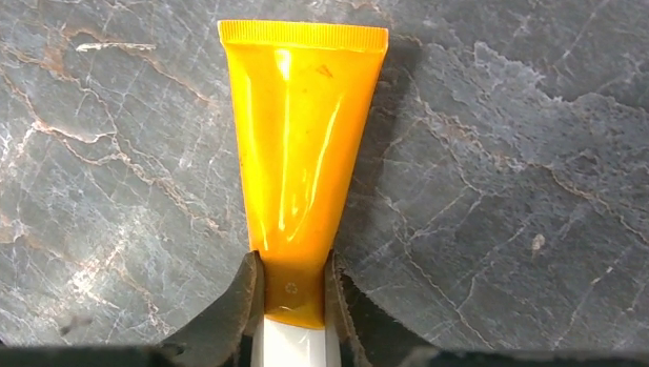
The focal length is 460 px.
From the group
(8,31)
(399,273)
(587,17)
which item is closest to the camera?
(587,17)

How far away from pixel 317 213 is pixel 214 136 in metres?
0.055

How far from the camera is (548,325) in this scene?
0.461ft

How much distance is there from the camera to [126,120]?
16.7 centimetres

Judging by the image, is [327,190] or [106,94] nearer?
[327,190]

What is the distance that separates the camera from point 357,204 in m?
0.150

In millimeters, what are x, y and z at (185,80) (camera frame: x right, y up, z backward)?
(-48, 35, -157)

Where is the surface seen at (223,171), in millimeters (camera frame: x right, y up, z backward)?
(-36, 4, -160)

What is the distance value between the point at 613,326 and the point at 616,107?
0.209ft

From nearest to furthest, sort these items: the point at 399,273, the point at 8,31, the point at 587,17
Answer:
the point at 587,17 → the point at 399,273 → the point at 8,31

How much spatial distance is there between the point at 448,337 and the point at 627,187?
0.225ft

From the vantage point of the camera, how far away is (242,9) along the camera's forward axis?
0.146m

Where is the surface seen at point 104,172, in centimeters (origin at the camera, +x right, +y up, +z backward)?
(-8.6, 0.4, -17.5)

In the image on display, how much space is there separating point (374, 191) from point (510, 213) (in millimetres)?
41

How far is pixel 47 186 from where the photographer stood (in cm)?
18.5

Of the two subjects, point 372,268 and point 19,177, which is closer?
point 372,268

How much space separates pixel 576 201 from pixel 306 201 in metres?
0.077

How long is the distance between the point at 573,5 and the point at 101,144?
0.529 feet

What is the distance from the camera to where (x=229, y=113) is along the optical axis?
155mm

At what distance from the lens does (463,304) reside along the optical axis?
146 millimetres

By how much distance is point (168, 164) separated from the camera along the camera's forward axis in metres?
0.166

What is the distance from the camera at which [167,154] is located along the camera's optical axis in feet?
0.542

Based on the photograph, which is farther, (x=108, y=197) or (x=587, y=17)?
(x=108, y=197)
